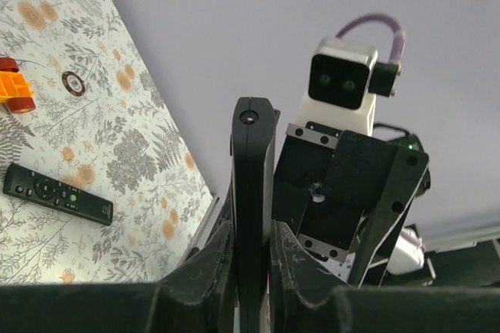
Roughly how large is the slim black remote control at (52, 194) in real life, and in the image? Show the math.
Actual span ≈ 15.0 cm
Opposite edges: (5, 176), (112, 218)
Apparent span = √((112 − 5)² + (218 − 176)²) = 115 px
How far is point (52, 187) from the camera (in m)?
0.41
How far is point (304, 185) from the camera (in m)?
0.26
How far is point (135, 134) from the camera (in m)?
0.63
